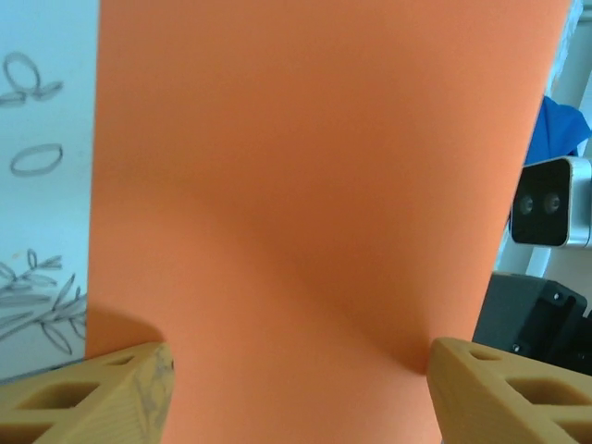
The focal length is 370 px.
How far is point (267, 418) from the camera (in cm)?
10.0
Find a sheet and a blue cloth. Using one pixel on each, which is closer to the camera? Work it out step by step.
Sheet: at (314, 203), depth ≈ 8.9 cm
Blue cloth: at (560, 130), depth ≈ 42.9 cm
Compare the depths: 8.9 < 42.9
Closer to the camera: sheet
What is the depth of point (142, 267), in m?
0.081
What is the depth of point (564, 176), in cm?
16.4
